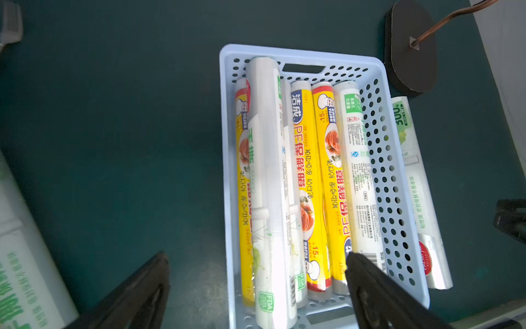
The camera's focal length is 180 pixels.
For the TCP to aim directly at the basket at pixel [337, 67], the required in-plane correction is one hundred seventeen millimetres right and eighty millimetres up.
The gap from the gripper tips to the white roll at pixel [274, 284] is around one hundred twenty-six millimetres.
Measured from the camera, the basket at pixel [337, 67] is two hundred eighty-three millimetres away.
